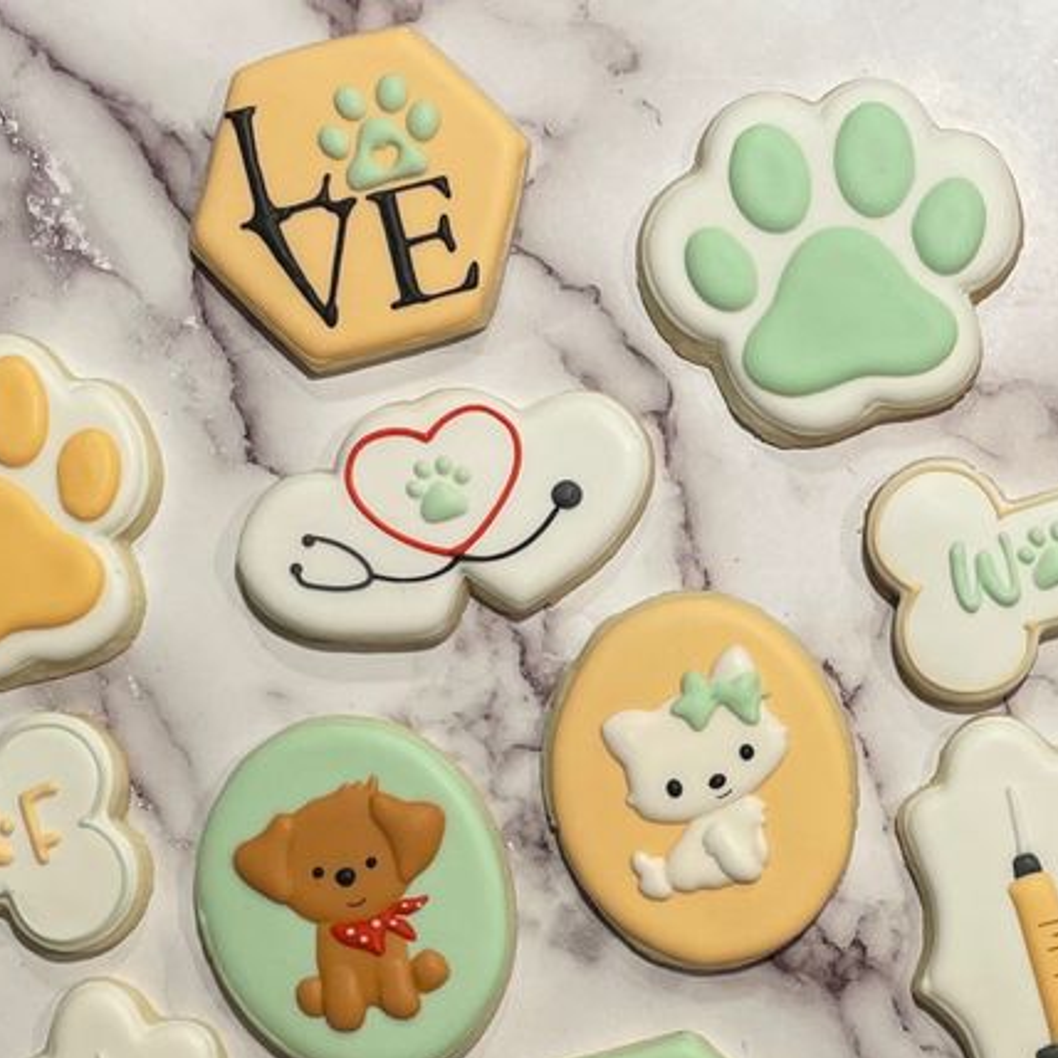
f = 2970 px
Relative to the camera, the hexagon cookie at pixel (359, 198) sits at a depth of 63 cm.
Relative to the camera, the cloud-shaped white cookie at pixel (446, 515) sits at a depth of 63 cm.
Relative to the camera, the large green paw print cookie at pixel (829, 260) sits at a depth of 63 cm.
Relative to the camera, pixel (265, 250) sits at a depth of 63 cm.
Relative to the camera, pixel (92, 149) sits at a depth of 65 cm.
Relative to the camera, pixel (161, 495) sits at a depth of 64 cm.
